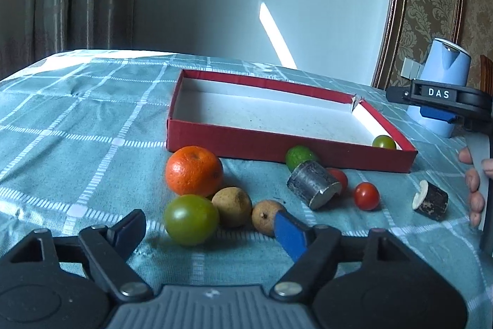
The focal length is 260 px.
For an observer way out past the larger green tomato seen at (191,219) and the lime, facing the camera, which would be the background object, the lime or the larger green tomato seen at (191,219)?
The larger green tomato.
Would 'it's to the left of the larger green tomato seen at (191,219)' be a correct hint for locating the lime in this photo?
No.
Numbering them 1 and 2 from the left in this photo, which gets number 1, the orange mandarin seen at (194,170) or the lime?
The orange mandarin.
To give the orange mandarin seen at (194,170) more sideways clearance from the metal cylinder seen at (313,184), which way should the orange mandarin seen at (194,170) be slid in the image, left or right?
Left.
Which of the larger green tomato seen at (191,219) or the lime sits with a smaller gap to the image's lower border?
The larger green tomato.
